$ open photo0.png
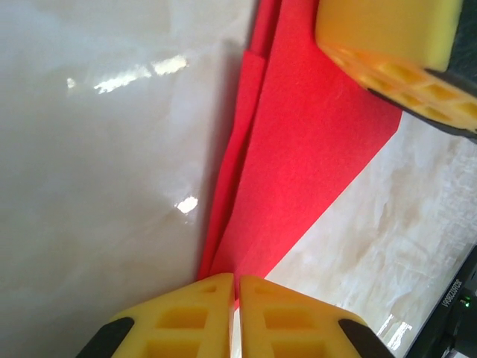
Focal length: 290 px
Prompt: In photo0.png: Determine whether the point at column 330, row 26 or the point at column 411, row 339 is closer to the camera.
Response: the point at column 330, row 26

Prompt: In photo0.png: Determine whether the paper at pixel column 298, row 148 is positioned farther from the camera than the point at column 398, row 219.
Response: no

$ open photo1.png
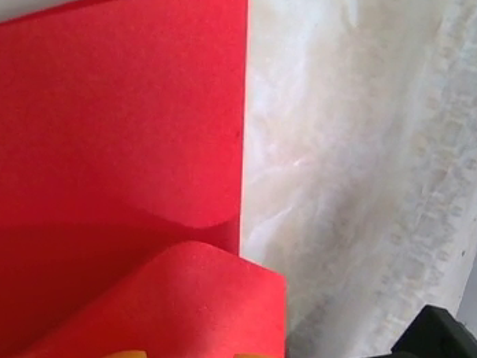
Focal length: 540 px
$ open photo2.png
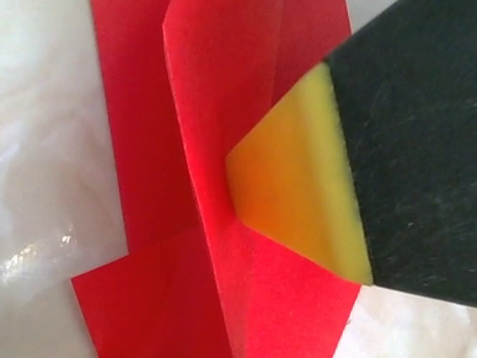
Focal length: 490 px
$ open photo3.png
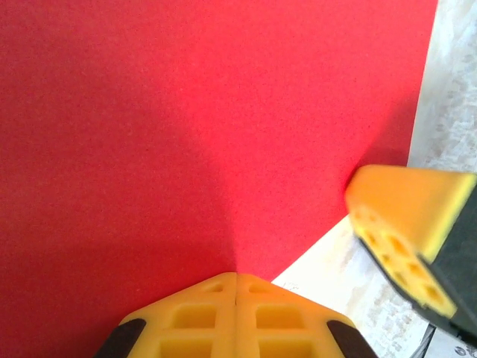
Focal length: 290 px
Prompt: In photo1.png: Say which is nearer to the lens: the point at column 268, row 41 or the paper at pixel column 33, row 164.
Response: the paper at pixel column 33, row 164

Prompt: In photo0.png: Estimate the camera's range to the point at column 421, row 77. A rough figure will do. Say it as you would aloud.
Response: seven centimetres

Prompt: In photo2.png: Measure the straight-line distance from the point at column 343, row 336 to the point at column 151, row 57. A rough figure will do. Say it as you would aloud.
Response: ten centimetres

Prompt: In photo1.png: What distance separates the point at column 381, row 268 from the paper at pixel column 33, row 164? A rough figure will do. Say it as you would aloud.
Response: twenty-one centimetres

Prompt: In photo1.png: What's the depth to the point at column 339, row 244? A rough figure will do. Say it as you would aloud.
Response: nineteen centimetres

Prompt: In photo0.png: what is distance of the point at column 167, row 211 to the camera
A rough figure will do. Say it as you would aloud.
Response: eight centimetres

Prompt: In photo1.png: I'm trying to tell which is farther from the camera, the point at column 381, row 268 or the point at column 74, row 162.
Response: the point at column 381, row 268

